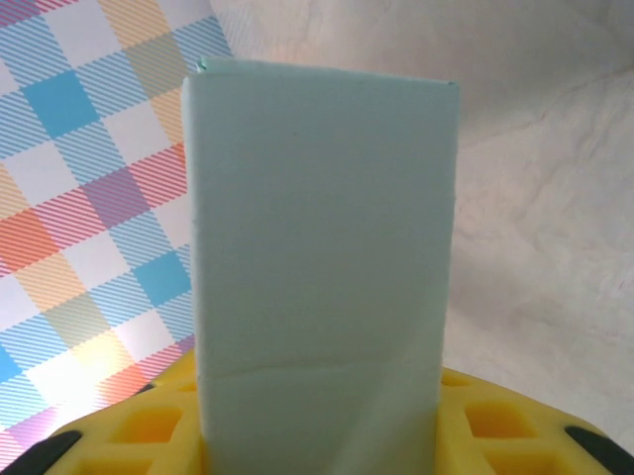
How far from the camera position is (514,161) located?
16.7 cm

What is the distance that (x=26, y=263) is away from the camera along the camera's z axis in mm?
676

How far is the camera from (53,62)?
631mm

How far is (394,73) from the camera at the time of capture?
0.727 ft

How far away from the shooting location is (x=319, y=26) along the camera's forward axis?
284 millimetres

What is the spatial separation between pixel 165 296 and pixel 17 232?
0.889 ft

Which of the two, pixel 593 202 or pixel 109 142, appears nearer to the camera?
pixel 593 202

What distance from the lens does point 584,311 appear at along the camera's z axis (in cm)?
16.9

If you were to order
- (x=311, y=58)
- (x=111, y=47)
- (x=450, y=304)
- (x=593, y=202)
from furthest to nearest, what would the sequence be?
(x=111, y=47) > (x=311, y=58) > (x=450, y=304) > (x=593, y=202)

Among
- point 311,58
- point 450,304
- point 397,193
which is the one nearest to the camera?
point 397,193

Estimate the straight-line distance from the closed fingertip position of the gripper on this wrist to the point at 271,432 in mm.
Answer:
30

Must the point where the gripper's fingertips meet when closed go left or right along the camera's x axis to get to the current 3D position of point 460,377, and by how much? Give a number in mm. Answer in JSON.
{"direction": "right", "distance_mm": 29}

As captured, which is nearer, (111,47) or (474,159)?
(474,159)

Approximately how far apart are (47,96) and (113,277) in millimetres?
326

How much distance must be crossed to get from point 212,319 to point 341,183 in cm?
2.9

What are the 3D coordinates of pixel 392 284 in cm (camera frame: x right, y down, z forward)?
(1.3, 0.7, 6.3)

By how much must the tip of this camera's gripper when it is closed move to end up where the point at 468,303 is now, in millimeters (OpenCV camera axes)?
(107, 10, 178)

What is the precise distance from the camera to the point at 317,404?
0.213 ft

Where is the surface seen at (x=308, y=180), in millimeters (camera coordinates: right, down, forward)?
(-1, -9, 58)

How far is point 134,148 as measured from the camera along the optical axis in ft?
2.260

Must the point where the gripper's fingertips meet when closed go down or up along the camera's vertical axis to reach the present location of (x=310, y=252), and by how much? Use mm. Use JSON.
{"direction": "up", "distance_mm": 33}

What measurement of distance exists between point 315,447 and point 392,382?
0.68 inches

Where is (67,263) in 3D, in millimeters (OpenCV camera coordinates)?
(-440, 45, 695)

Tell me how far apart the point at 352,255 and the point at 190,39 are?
0.747 m

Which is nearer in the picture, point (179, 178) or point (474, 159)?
point (474, 159)

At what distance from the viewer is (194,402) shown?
7.2cm

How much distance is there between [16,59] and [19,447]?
705 mm
